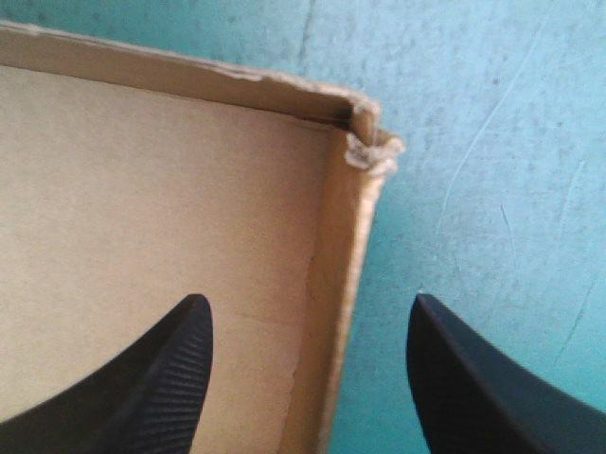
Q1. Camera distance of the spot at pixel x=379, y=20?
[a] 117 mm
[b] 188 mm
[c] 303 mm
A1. b

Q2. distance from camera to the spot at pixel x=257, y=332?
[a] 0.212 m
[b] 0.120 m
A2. a

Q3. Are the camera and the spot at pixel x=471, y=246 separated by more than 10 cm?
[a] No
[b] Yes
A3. b

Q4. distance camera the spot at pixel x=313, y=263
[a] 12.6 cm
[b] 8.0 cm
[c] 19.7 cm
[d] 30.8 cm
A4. c

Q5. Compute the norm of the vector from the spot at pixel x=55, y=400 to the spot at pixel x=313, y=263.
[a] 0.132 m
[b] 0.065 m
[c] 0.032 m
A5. a

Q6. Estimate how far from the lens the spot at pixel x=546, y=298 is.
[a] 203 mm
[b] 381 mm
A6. a

